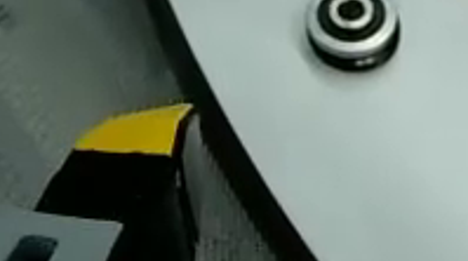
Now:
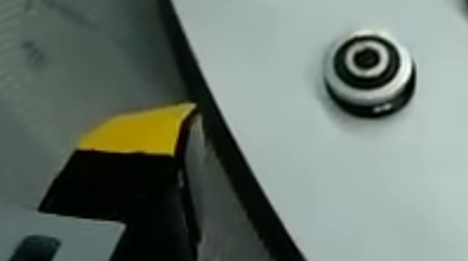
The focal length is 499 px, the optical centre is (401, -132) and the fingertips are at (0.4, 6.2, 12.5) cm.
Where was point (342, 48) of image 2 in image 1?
out of view
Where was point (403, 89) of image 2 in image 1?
[386, 43]
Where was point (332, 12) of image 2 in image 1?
out of view
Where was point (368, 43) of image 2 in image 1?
out of view
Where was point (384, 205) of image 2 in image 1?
[368, 163]
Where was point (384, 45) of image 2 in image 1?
out of view
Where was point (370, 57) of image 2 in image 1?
[354, 9]
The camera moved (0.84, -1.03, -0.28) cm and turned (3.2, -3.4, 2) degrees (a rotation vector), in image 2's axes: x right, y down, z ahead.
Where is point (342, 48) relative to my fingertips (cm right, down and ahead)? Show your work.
In image 1: out of view, so can't triangulate
Estimated depth ≈ 22.4 cm
Right of the camera ≈ -2.8 cm
Down from the camera ≈ 8.5 cm
From the fingertips = (right, down, depth) − fingertips = (-2.8, 8.5, 22.4) − (0.4, 6.2, 12.5) = (-3.2, 2.3, 9.9) cm
Would the fingertips close on that exact spot? no
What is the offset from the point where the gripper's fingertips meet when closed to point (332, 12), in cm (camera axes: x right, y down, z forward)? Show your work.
In image 1: out of view, so can't triangulate
Estimated depth ≈ 26.0 cm
Right of the camera ≈ -3.7 cm
Down from the camera ≈ 7.8 cm
From the fingertips = (right, down, depth) − fingertips = (-3.7, 7.8, 26.0) − (0.4, 6.2, 12.5) = (-4.1, 1.6, 13.5) cm
Would the fingertips close on that exact spot? no
